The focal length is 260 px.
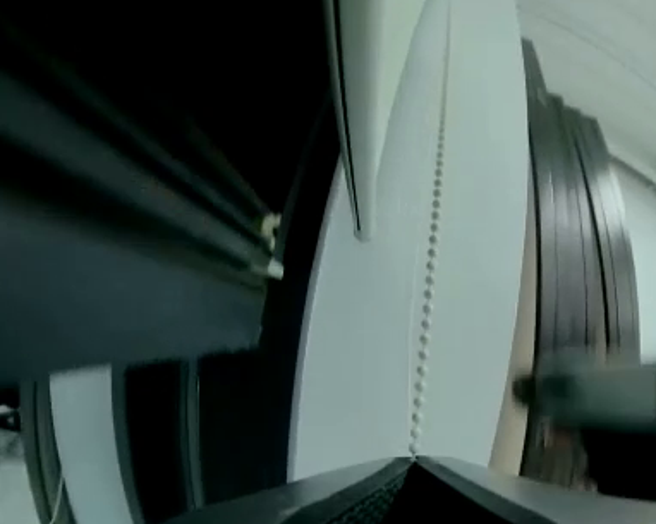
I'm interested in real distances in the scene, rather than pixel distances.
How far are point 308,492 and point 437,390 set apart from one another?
0.790 feet

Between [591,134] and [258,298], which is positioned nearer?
[258,298]

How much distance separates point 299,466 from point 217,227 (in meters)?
0.261

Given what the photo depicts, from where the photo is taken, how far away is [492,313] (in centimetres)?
26.0

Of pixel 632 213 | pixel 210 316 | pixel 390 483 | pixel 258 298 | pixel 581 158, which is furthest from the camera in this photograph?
pixel 632 213

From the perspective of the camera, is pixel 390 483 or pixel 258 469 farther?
pixel 258 469

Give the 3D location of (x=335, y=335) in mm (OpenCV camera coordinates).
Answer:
(6, 80, 279)

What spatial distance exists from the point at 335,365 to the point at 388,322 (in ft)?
0.252

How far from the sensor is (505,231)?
284 millimetres

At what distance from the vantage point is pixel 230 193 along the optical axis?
18.2 cm

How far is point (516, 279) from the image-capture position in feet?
0.872

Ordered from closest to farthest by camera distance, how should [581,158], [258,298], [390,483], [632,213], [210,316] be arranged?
[390,483] < [210,316] < [258,298] < [581,158] < [632,213]

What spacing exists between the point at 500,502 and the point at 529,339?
1.206 ft

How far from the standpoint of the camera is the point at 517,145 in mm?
316

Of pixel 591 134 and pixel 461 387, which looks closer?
pixel 461 387

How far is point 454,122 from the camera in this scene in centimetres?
33.7

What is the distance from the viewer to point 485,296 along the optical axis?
26.7 cm

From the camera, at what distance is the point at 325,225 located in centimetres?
29.9

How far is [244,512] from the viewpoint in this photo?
48mm

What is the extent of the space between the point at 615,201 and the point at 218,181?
0.848 m

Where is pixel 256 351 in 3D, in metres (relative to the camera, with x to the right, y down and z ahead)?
(-0.078, 0.091, 0.270)

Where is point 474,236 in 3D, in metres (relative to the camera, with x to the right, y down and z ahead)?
(0.175, -0.039, 0.288)

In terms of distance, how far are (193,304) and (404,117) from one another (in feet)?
1.120
